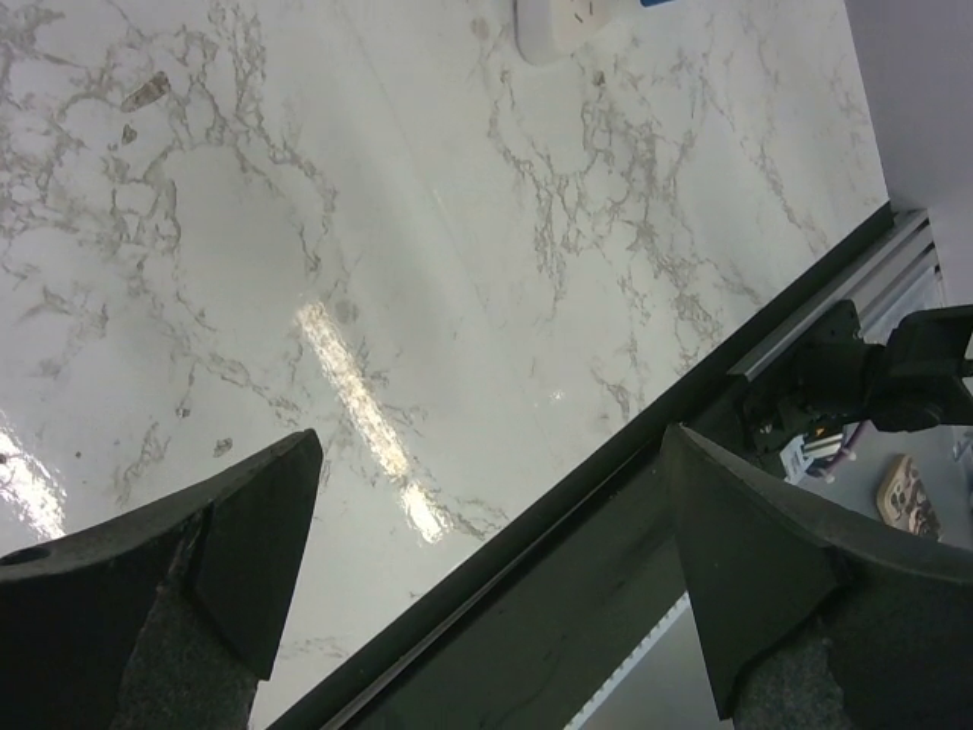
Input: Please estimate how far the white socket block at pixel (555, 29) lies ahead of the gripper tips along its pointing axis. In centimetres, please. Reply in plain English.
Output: In the gripper's forward direction, the gap from the tips to the white socket block at pixel (555, 29) measures 30 cm.
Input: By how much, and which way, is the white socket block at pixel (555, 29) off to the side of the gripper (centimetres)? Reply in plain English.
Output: In the left-right direction, the white socket block at pixel (555, 29) is displaced from the claw by 4 cm to the right.
